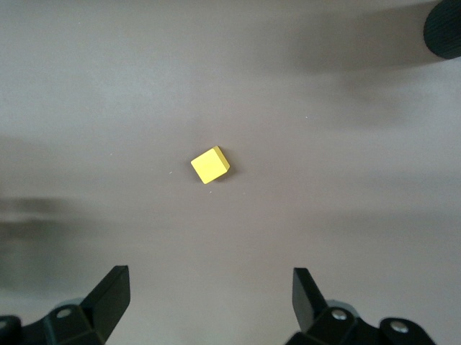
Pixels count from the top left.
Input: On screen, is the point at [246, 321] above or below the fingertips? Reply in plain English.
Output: In the frame, the point at [246, 321] is below the fingertips.
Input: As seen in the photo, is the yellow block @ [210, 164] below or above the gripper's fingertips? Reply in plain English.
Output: In the photo, the yellow block @ [210, 164] is above the gripper's fingertips.
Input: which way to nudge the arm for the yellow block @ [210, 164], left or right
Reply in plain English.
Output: In the photo, the yellow block @ [210, 164] is found to the left of the gripper.
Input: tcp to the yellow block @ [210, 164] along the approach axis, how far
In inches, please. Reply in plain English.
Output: The fingertips would draw level with the yellow block @ [210, 164] after a forward move of 13.3 inches.
